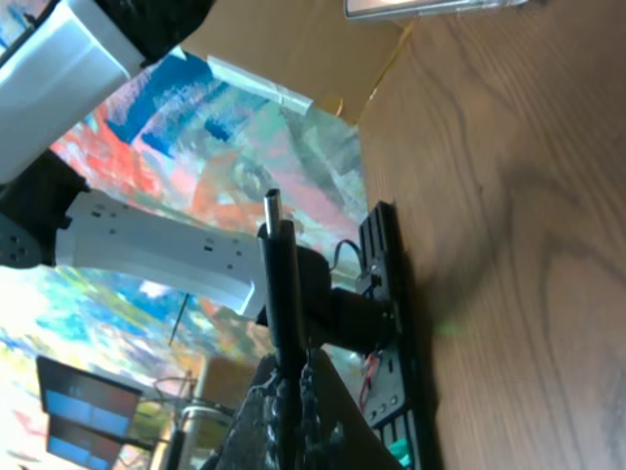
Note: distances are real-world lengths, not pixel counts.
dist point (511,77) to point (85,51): 41 cm
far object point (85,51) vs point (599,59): Point (599,59)
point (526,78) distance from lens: 44 cm
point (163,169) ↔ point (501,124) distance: 80 cm
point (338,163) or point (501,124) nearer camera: Point (501,124)
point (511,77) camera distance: 46 cm
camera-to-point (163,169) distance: 101 cm
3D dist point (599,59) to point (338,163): 67 cm
